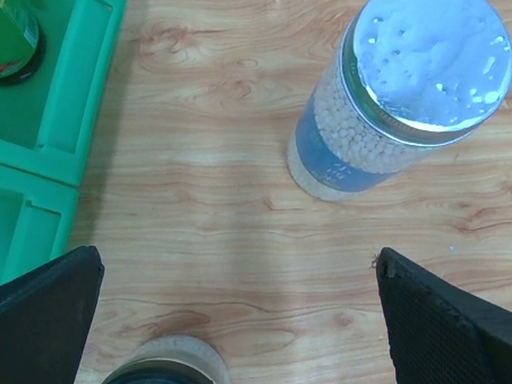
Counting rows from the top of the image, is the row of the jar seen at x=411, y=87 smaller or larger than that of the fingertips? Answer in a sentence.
The row number is smaller for the jar seen at x=411, y=87.
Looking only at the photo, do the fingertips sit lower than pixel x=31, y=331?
No.
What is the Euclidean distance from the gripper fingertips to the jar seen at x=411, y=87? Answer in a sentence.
Distance from the claw tips to the jar seen at x=411, y=87 is estimated at 8.1 centimeters.
